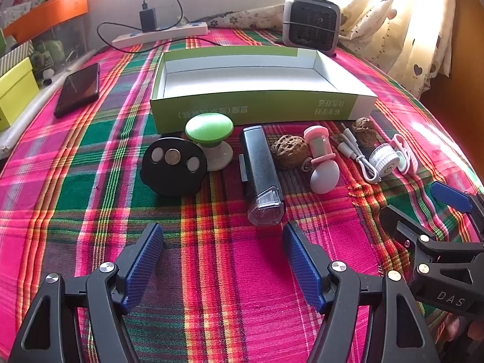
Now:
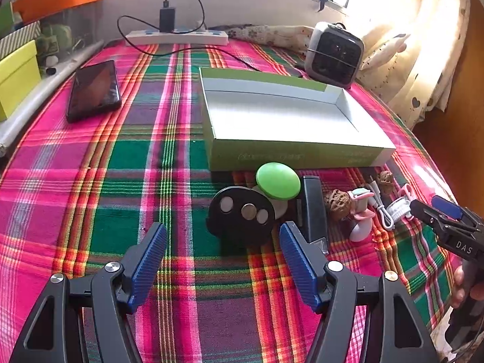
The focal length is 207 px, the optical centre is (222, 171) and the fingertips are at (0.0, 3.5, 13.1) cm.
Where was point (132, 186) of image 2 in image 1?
[94, 156]
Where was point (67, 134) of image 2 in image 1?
[54, 127]
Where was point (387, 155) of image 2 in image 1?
[367, 104]
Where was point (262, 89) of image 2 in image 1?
[228, 63]
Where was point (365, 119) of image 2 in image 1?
[343, 75]
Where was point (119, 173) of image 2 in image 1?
[87, 148]
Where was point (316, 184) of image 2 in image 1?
[260, 131]
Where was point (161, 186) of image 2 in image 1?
[116, 152]
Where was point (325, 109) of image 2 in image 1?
[300, 73]
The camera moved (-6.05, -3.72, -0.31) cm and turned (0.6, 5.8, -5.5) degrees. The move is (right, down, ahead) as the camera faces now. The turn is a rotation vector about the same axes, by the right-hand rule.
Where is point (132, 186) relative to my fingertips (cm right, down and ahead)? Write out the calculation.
Match in image 1: (94, 156)
Lens distortion: too large to triangulate
Estimated depth ≈ 15.7 cm
Right of the camera ≈ -7.3 cm
Down from the camera ≈ 1.2 cm
Offset = (right, down, depth) − fingertips = (-7.3, 1.2, 15.7) − (0.0, 3.5, 13.1) = (-7.3, -2.3, 2.6) cm
Between the fingers? no
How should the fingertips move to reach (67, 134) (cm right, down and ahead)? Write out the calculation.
Match in image 1: (54, 127)
Lens distortion: too large to triangulate
Estimated depth ≈ 18.3 cm
Right of the camera ≈ -17.6 cm
Down from the camera ≈ -4.3 cm
Offset = (right, down, depth) − fingertips = (-17.6, -4.3, 18.3) − (0.0, 3.5, 13.1) = (-17.6, -7.8, 5.2) cm
Between the fingers? no
